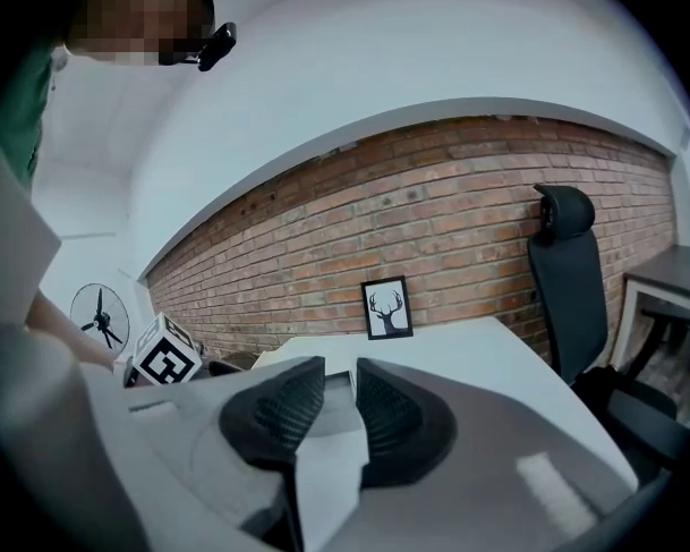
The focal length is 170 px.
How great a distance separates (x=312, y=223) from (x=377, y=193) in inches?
10.62

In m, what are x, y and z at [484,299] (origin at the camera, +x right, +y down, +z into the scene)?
(0.475, 0.083, 0.488)

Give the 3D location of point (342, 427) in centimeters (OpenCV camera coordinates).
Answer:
(-0.3, 25.3, 23.1)

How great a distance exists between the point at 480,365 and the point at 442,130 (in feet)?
2.354

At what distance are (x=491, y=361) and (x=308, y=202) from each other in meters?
0.757

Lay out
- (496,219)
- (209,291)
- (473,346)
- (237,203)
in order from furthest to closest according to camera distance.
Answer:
(209,291) > (237,203) > (496,219) > (473,346)

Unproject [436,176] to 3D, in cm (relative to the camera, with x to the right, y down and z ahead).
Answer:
(30.4, -32.8, 47.6)

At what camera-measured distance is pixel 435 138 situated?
0.449 m

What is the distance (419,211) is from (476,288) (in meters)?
0.322

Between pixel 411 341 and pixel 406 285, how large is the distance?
18.4 centimetres

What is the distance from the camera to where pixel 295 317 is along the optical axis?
732mm

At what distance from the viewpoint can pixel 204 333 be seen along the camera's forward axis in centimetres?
105.1

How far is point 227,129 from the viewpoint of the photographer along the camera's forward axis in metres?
0.530

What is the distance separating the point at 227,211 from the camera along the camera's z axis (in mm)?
776

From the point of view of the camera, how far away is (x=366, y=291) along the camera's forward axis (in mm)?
591

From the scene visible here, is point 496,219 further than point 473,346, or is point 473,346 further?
point 496,219

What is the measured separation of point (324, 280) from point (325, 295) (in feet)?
0.195

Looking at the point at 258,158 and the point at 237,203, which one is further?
the point at 237,203

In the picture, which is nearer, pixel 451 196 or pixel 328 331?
pixel 451 196

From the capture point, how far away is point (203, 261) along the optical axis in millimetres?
909

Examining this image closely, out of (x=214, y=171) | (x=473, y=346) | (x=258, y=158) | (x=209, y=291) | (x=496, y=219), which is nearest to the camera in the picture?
(x=473, y=346)

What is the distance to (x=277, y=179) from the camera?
0.654 m

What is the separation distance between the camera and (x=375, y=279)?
59.6cm
